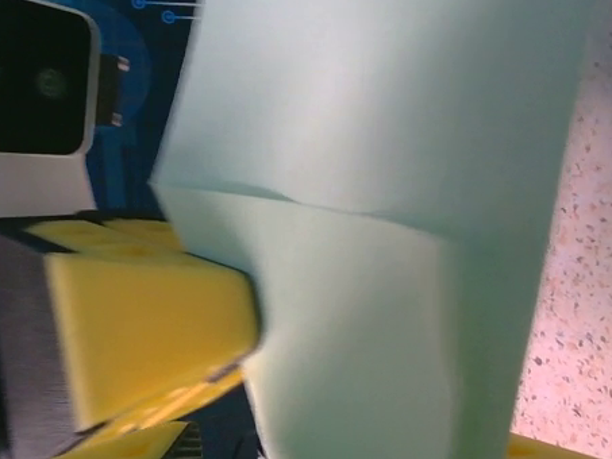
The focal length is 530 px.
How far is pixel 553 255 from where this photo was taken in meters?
0.199

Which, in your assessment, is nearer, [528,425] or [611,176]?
[611,176]

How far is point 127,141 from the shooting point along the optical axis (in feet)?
2.478

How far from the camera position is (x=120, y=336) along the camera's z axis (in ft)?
0.320

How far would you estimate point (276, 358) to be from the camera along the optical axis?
9.6 cm

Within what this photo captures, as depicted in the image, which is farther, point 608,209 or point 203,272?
point 608,209

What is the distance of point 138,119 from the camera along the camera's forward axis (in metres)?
0.758

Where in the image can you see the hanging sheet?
(391, 124)

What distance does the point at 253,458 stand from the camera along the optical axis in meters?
0.534

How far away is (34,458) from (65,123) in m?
0.093

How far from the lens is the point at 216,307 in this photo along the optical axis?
0.099m

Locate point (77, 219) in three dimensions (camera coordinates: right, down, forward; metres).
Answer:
(-0.060, -0.003, 0.139)

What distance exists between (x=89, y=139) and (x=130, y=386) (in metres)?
0.094

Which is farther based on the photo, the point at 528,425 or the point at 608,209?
the point at 528,425

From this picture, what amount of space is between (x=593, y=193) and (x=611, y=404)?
0.238 ft

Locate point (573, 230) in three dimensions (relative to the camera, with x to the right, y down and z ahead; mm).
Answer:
(97, 0, 189)

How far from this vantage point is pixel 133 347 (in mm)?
98

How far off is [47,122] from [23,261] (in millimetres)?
63
